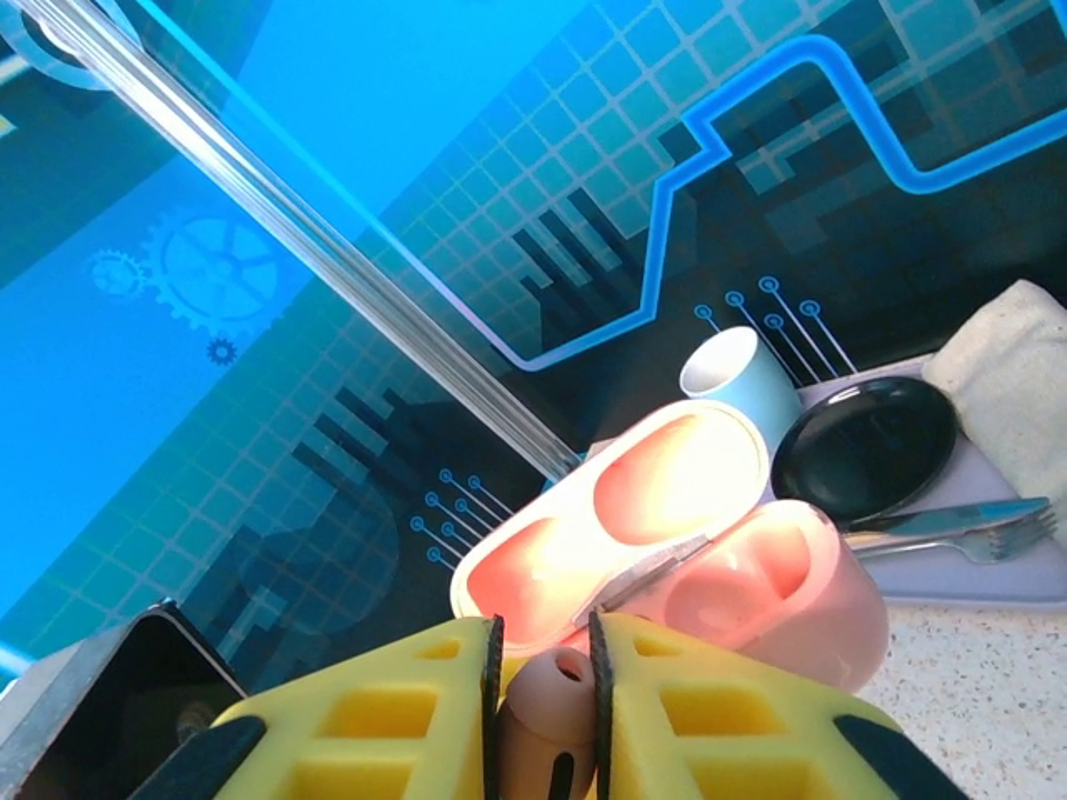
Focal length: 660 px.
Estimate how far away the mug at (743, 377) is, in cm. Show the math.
Actual size ≈ 11.1 cm
Edges: (699, 348), (798, 415)
Size in pixels = sqrt((798 - 699)^2 + (415 - 348)^2) = 120 px
Distance = focal length * actual size / size in pixels = 660 * 11.1 / 120 = 61.0 cm
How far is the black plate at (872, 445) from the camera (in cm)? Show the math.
Actual size ≈ 14.8 cm
Edges: (773, 491), (955, 410)
Size in pixels = sqrt((955 - 773)^2 + (491 - 410)^2) = 199 px
Distance = focal length * actual size / size in pixels = 660 * 14.8 / 199 = 49.1 cm
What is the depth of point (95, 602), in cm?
58.2
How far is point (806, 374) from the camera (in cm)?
65.0
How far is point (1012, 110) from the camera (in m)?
0.419
